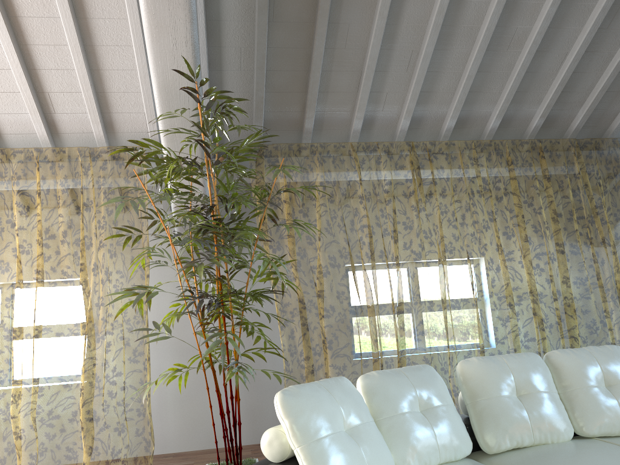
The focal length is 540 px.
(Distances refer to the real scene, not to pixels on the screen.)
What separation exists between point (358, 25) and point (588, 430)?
2.98 meters

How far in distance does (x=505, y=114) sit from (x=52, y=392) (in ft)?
33.2

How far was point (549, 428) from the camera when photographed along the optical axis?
7.98 feet

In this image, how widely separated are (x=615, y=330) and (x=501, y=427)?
25.0ft

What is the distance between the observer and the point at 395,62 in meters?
4.23

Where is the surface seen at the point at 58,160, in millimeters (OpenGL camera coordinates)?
(-5301, 1512, -11315)

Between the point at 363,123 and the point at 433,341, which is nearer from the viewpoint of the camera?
the point at 363,123

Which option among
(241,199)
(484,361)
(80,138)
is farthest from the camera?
(80,138)

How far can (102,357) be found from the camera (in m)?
10.6

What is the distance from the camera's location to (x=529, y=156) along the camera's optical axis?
9859 mm

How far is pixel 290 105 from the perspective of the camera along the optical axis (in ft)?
14.6

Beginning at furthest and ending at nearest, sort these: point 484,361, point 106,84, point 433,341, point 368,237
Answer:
point 368,237 → point 433,341 → point 106,84 → point 484,361

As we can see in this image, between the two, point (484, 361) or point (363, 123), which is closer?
point (484, 361)

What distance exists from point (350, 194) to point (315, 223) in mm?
909

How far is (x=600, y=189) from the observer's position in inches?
387

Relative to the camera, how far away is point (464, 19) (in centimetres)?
401

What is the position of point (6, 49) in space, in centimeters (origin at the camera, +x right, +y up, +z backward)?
(-206, 124, -365)

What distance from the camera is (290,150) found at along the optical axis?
1091 cm

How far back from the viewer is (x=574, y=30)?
422cm

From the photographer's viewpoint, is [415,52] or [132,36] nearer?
[132,36]

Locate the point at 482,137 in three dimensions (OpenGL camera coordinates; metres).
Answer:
(1.61, 0.89, -5.01)

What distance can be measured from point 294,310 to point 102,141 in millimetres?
6508

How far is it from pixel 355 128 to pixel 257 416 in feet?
9.10
